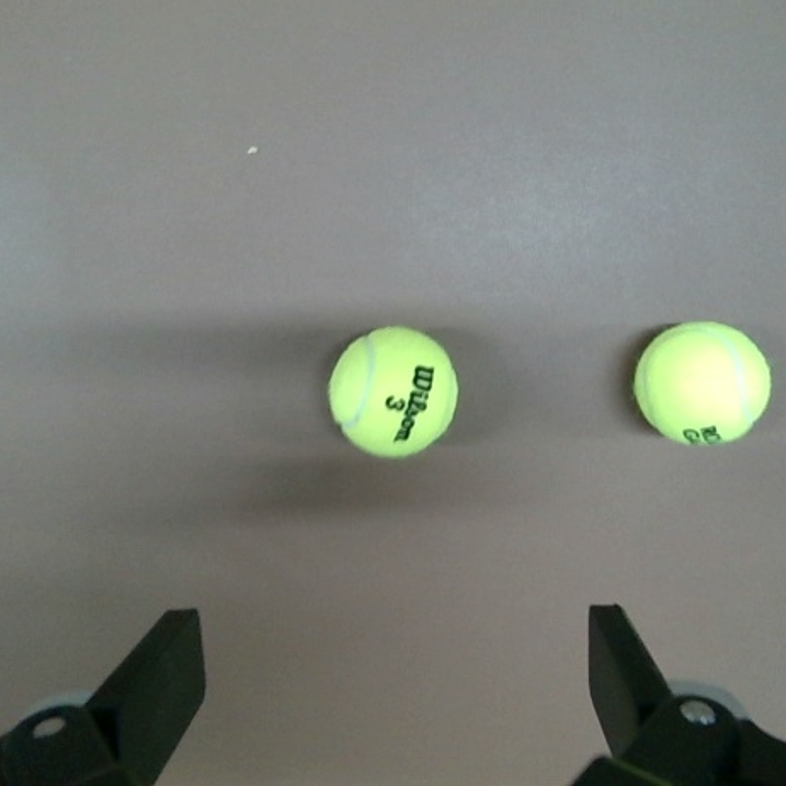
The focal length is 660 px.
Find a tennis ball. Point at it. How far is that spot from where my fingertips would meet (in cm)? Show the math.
Where the fingertips would meet: at (396, 620), depth ~ 16.4 cm
Tennis ball: at (392, 381), depth ~ 33.3 cm
Forward = object depth - fingertip depth = 33.3 - 16.4 = 16.9 cm
Right of the fingertips ~ -1.3 cm
Down from the fingertips ~ -5.9 cm
Straight-line distance = sqrt(forward**2 + right**2 + down**2) = sqrt(16.9**2 + (-1.3)**2 + (-5.9)**2) = 17.9 cm
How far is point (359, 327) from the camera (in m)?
0.381
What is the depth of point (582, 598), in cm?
40.6
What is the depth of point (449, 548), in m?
0.401
